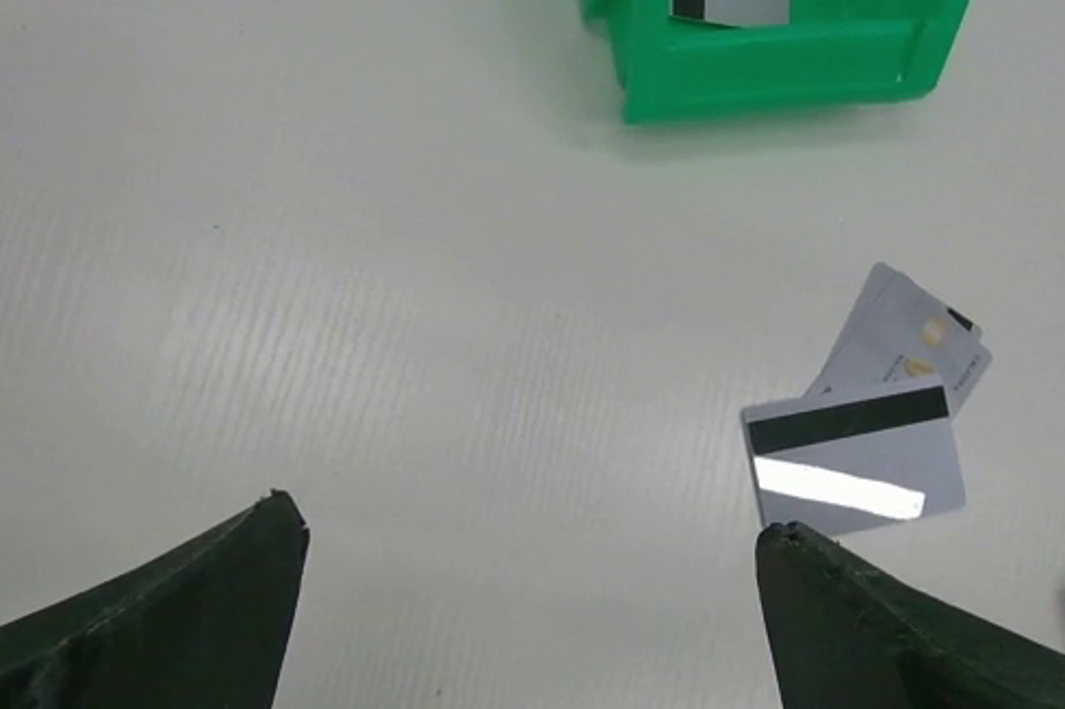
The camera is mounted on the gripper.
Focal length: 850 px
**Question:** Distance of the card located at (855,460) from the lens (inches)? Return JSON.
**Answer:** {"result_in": 13}

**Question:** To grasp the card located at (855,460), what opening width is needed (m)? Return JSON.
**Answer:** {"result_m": 0.05}

